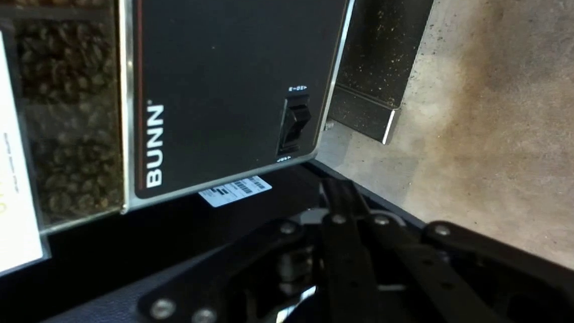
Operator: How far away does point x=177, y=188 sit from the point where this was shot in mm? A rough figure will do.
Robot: The camera is 210 mm from point x=177, y=188.
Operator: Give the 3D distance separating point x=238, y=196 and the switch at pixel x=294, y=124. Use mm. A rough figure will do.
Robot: That's roughly 151 mm.
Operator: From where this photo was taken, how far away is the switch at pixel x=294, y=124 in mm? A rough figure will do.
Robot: That's 247 mm.
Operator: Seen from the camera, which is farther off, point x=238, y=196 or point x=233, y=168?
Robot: The more distant is point x=238, y=196.
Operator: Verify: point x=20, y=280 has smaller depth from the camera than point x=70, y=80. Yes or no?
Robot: no
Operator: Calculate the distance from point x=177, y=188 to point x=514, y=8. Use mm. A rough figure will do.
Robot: Around 276 mm, point to point.
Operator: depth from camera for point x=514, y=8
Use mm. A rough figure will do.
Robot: The depth is 284 mm.
